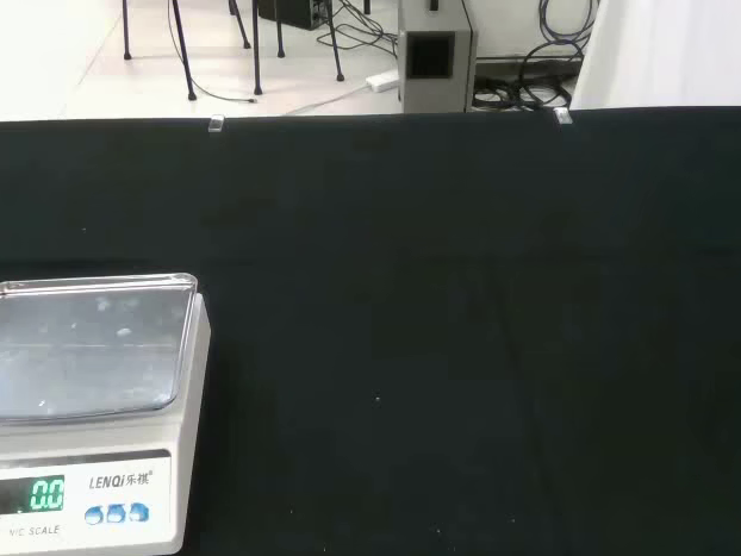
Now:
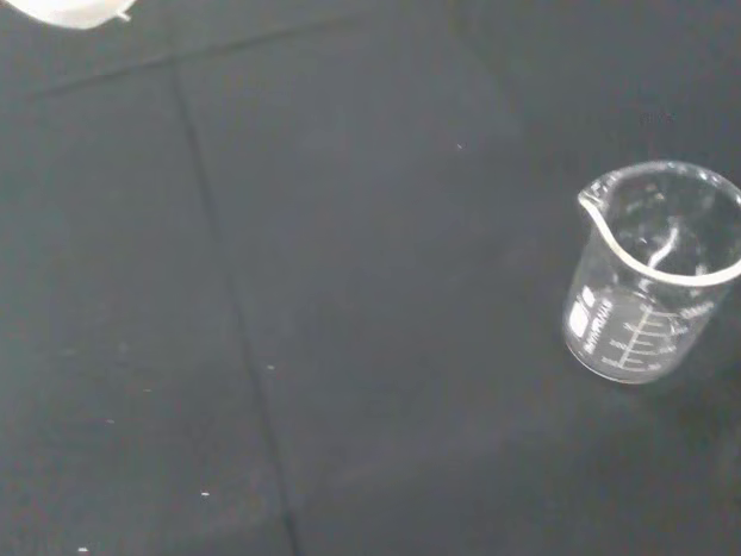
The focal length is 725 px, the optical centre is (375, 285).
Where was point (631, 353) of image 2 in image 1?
out of view
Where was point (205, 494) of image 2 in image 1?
[516, 522]
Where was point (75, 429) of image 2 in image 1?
[434, 463]
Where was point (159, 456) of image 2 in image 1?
[486, 493]
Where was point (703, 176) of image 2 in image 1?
out of view
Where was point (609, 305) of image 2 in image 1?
out of view
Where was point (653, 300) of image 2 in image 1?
out of view
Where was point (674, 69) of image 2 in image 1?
out of view
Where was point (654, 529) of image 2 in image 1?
out of view
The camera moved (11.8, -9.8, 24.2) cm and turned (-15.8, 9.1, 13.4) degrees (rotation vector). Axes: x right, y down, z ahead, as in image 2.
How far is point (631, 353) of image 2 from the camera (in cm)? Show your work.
Match in image 1: out of view, so can't triangulate
Depth by eye ≈ 35.4 cm
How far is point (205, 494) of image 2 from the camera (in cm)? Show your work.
Match in image 1: (516, 522)
Lens distortion: small
With the camera's turn undone = (516, 522) rotated by (15.8, -9.1, -13.4) degrees = (421, 290)
Parallax in x = 421 − 205 = 216 px
Pixels from centre = 421 − 375 = 46 px
Depth = (focal length × move right − pixels from centre × move ahead) ÷ parallax = (725 × 11.8 − 46 × 24.2) ÷ 216 = (8555 − 1113.2) ÷ 216 = 7441.8 ÷ 216 = 34.5 cm
